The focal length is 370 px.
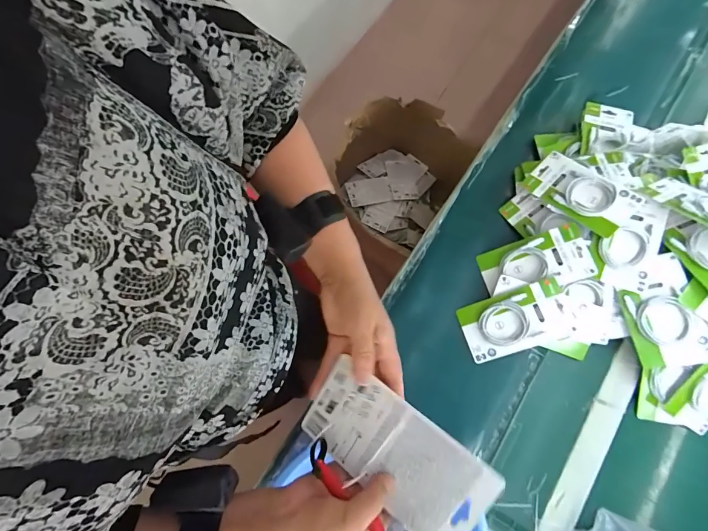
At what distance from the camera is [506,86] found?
2084 millimetres

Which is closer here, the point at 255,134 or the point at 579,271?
the point at 255,134

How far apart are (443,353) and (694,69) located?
927 millimetres

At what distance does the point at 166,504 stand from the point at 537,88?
1.009m

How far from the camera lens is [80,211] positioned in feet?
0.588

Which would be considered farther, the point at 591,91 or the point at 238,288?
the point at 591,91

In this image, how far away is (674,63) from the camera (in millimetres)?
889

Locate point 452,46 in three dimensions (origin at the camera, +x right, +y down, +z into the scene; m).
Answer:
(0.603, -1.332, 2.242)

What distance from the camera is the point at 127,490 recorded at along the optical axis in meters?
0.218

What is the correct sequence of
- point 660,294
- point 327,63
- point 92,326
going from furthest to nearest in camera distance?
1. point 327,63
2. point 660,294
3. point 92,326

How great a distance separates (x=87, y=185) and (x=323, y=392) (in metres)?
0.286

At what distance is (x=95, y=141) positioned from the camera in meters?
0.170

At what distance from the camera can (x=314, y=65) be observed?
2150 mm

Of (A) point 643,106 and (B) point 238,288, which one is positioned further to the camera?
(A) point 643,106

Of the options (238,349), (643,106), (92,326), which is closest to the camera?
(92,326)

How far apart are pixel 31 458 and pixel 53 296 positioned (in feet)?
0.261

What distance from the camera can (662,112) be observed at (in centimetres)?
83.2

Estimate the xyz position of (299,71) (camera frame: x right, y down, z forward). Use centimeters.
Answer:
(-5.4, -19.2, 36.4)

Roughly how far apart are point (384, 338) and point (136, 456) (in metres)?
0.215

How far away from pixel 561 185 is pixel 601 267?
170mm

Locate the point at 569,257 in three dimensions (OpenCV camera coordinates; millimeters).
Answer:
(391, -15, 667)

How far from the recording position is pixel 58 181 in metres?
0.168

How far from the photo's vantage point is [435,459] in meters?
0.335
